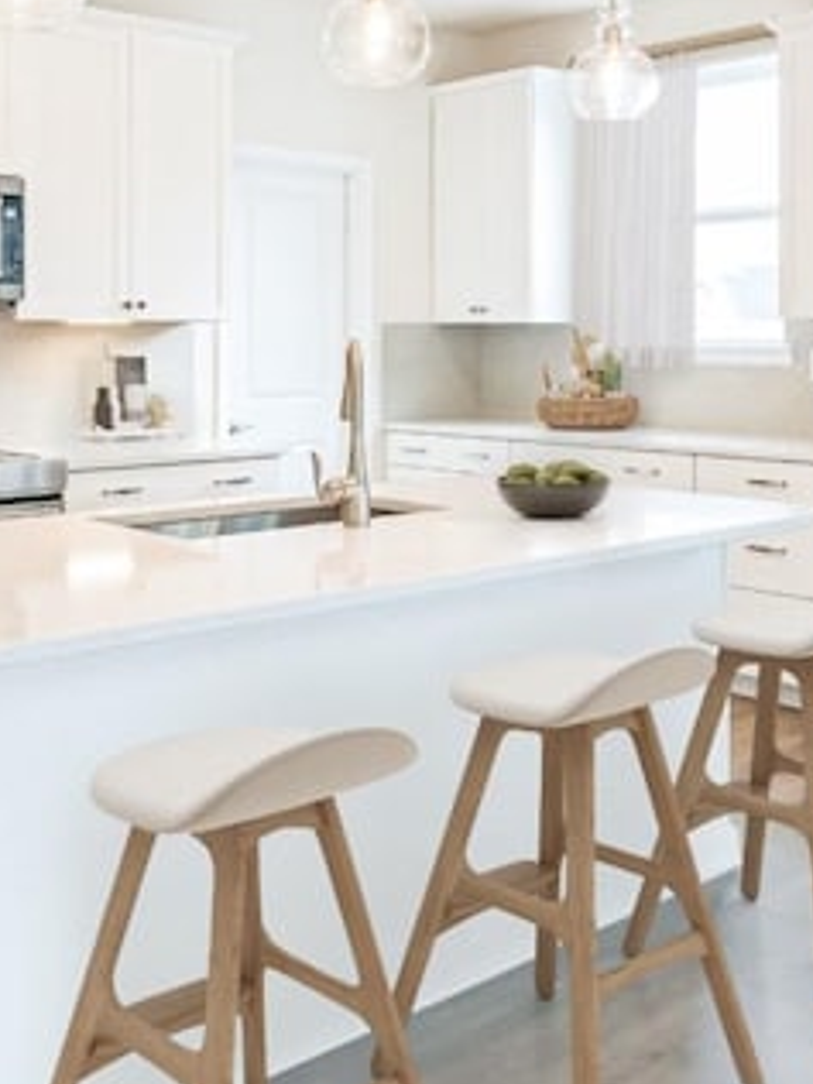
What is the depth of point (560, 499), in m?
3.021
